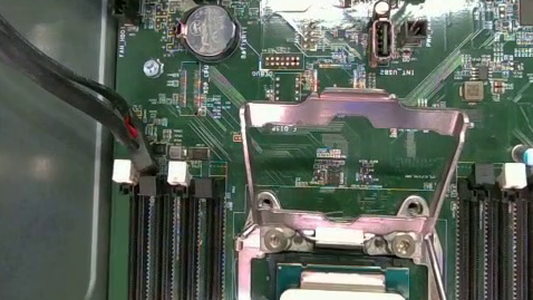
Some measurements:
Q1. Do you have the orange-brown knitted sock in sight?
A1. no

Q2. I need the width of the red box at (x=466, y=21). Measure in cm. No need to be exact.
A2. I don't see the red box anywhere in the frame.

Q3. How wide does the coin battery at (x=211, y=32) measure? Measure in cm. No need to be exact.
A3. roughly 2 cm

